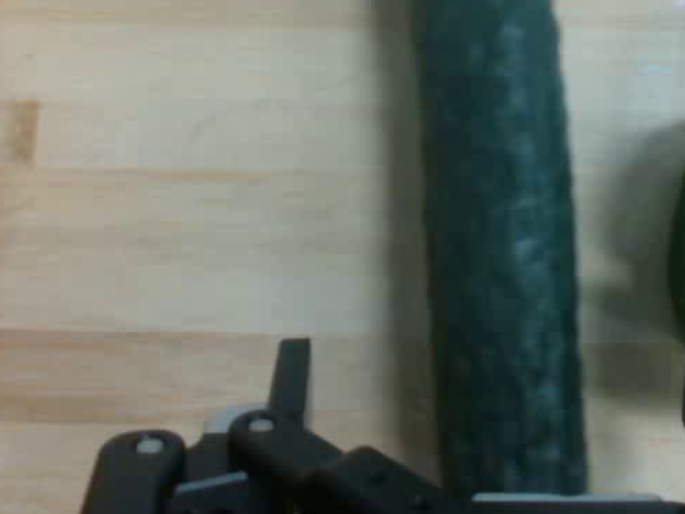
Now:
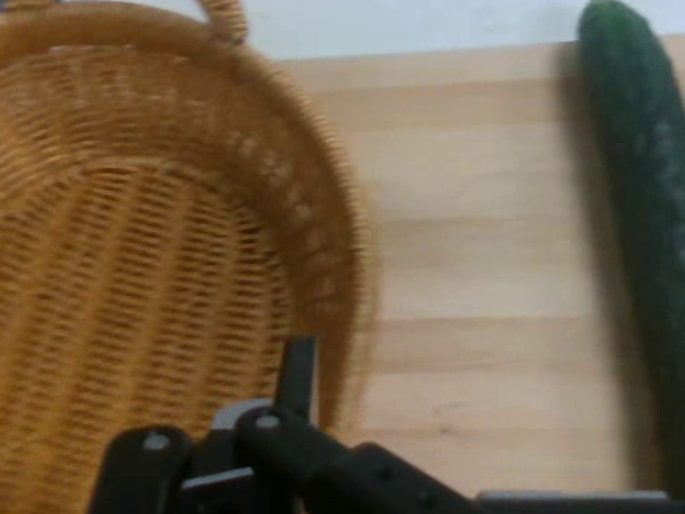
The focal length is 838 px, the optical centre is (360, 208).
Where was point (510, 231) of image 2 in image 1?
[274, 200]
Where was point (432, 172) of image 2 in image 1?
[165, 101]
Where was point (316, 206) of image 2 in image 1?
out of view
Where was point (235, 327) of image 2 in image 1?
out of view
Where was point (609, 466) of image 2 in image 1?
out of view
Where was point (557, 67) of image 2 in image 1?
out of view
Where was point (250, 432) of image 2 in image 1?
on the gripper
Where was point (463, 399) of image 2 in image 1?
hidden
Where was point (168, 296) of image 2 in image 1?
out of view
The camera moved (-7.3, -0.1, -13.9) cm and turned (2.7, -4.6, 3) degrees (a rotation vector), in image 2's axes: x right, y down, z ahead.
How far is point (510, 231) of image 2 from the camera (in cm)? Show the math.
Match in image 1: (274, 200)
Lens distortion: small
Without the rotation = (274, 200) rotated by (-2.7, 4.6, -3) degrees = (342, 242)
Disparity in x = 342 - 510 = -168 px
Pixels from centre = 342 - 360 = -18 px
Depth = (focal length * move right - pixels from centre * move ahead) / disparity = (838 * (-7.3) - (-18) * (-13.9)) / (-168) = (-6117.4 - 250.2) / (-168) = -6367.6 / (-168) = 37.9 cm
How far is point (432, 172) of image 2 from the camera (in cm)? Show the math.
Match in image 1: (165, 101)
Lens distortion: small
Without the rotation = (165, 101) rotated by (-2.7, 4.6, -3) degrees = (231, 151)
Disparity in x = 231 - 432 = -201 px
Pixels from centre = 231 - 360 = -129 px
Depth = (focal length * move right - pixels from centre * move ahead) / disparity = (838 * (-7.3) - (-129) * (-13.9)) / (-201) = (-6117.4 - 1793.1) / (-201) = -7910.5 / (-201) = 39.4 cm
